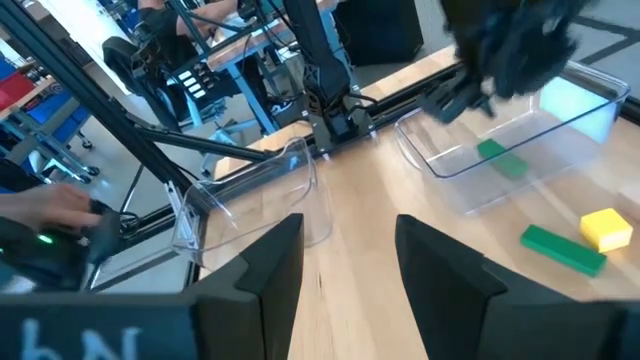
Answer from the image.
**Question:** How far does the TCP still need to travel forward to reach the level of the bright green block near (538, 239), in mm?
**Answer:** 218 millimeters

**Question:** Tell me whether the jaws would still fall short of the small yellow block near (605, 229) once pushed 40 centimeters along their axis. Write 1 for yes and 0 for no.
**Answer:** 0

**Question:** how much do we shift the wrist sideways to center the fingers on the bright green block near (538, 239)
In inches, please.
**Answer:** 9.5 inches right

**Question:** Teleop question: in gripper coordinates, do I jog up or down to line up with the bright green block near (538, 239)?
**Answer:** down

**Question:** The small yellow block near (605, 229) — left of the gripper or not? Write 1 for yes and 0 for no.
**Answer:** 0

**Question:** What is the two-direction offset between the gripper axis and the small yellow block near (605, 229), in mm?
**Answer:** 287 millimeters right; 111 millimeters down

